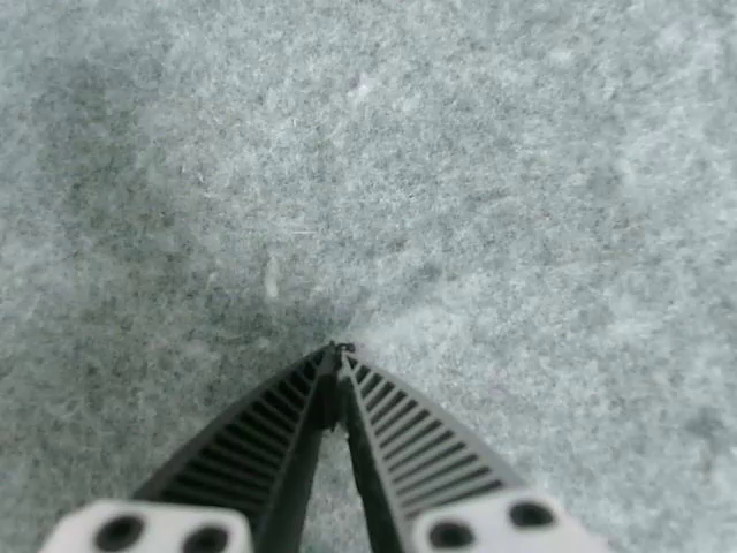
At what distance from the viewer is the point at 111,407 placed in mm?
141

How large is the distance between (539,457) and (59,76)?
0.17m

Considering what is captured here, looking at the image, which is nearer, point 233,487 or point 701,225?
point 233,487

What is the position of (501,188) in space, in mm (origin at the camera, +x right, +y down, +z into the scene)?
(34, -22, 133)

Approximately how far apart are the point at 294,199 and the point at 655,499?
115 mm

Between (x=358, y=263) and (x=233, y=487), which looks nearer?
(x=233, y=487)

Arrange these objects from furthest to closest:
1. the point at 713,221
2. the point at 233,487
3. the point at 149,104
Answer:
the point at 149,104, the point at 713,221, the point at 233,487

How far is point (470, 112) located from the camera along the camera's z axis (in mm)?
135

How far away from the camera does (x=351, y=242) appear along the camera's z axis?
0.450 feet

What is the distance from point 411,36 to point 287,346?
0.09m

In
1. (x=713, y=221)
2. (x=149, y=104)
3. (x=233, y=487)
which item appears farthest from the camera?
(x=149, y=104)

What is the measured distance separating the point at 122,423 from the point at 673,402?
0.14 metres

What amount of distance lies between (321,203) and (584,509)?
0.10 metres

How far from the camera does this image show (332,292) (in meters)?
0.14

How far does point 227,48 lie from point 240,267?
0.203 feet

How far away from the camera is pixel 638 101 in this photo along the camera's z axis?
13.0 centimetres

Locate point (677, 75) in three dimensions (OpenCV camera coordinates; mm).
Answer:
(77, -50, 130)

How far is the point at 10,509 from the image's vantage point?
0.14 m

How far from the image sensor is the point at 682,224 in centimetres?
12.8

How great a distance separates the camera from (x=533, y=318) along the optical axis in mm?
130

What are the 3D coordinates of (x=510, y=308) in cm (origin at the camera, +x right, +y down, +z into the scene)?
(3.5, 0.9, 13.1)

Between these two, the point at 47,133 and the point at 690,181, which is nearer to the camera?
the point at 690,181

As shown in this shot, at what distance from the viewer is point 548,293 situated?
13.0 centimetres
